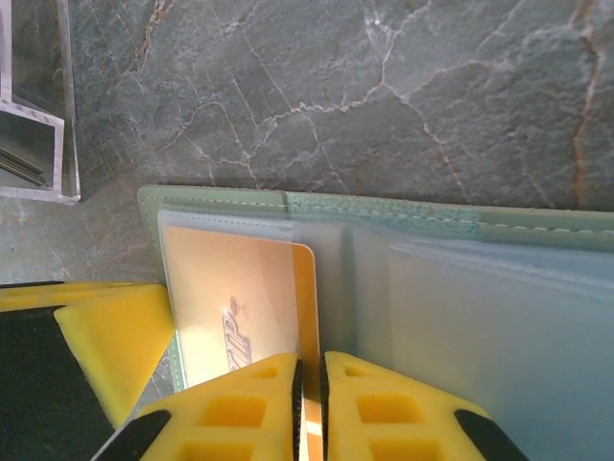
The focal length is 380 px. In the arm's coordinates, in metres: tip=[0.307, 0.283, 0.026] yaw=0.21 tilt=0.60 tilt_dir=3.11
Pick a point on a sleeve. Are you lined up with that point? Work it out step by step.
Sleeve: at (305, 299)
Spot straight below the gripper: (312, 368)
Offset right in the picture ~ -0.002 m
Offset up in the picture ~ 0.018 m
Picture right, in the arm's axes = (cos(yaw), sin(yaw)) = (cos(0.21), sin(0.21)) = (0.978, 0.208)
Picture up, in the arm's axes = (-sin(yaw), cos(yaw)) = (-0.208, 0.978)
Move = offset right * picture right + offset up * picture up = -0.002 * (0.978, 0.208) + 0.018 * (-0.208, 0.978) = (-0.006, 0.017) m
New position = tip + move = (0.307, 0.283) + (-0.006, 0.017) = (0.301, 0.300) m
Length of the move = sqrt((-0.006)**2 + 0.017**2) = 0.018 m
Lined up (within 0.02 m)? 0.018 < 0.02, so yes
